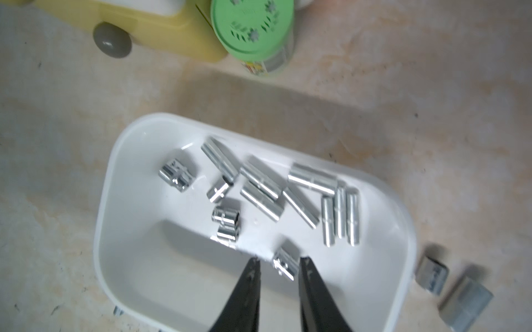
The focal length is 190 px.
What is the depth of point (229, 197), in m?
0.21
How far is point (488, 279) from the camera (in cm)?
18.1
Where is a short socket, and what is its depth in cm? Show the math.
Location: (284, 266)
Edge pixels: (278, 272), (292, 257)
Apparent span = sqrt((292 - 278)^2 + (272 - 257)^2) = 21 px
Physical span: about 2.2 cm
Depth = focal length * physical span / apparent span = 190 * 2.2 / 21 = 19.9 cm
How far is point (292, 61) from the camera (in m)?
0.19
